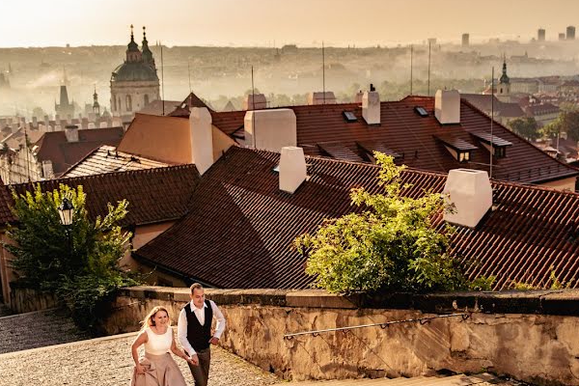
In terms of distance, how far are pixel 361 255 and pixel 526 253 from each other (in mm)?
5691

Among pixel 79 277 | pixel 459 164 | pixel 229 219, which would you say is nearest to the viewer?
pixel 79 277

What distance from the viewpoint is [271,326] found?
1072 centimetres

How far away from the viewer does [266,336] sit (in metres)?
10.8

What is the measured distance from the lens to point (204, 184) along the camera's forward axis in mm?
23140

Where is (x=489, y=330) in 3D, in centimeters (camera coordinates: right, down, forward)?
(202, 138, 784)

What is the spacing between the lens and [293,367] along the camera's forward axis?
10.5 metres

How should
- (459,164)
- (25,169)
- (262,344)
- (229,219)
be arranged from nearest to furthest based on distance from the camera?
1. (262,344)
2. (229,219)
3. (459,164)
4. (25,169)

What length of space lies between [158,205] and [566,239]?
39.6 feet

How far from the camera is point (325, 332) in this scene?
9.85 metres

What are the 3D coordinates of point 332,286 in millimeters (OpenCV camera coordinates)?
(526, 1140, 9602)

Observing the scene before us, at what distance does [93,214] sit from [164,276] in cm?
300

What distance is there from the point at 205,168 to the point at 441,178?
9.28 metres

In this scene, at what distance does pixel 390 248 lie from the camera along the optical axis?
905 centimetres

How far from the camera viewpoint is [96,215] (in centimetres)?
2127

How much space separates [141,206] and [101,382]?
1182 cm

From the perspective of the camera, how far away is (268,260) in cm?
1771

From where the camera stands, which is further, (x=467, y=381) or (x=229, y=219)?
(x=229, y=219)

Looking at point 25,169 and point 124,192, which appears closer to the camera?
point 124,192

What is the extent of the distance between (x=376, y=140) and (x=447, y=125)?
11.2 feet

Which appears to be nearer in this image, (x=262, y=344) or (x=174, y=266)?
(x=262, y=344)

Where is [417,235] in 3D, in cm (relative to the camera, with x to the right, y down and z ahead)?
(147, 49, 899)

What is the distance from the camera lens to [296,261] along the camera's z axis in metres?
17.2
